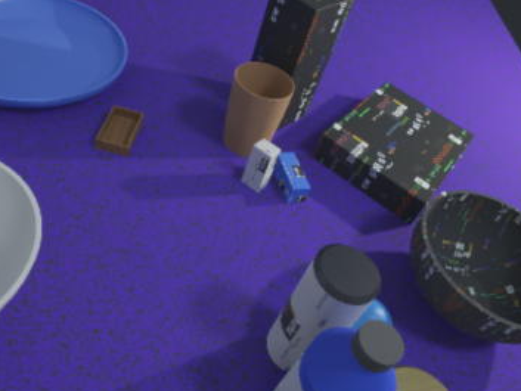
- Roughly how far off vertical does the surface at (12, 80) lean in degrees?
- 90°
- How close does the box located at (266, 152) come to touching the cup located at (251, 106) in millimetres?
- 23 millimeters
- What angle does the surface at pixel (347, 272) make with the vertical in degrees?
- 90°
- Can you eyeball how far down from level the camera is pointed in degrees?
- 45°
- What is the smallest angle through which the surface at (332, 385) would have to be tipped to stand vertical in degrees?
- 34°
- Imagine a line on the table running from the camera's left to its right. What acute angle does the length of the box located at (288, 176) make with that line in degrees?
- 73°
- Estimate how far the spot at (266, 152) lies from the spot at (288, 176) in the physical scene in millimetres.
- 51 millimeters
